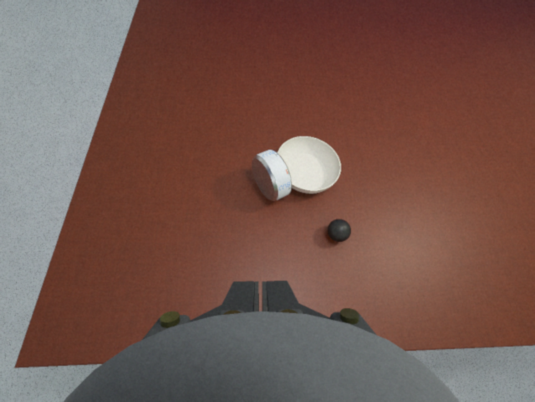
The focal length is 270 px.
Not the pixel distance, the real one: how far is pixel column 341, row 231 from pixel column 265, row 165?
16.5 centimeters.
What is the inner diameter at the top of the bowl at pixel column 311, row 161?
11.9 centimeters.
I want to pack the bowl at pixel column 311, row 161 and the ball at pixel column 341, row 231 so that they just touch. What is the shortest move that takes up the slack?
5.6 centimeters.
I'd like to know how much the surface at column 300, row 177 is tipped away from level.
0°.
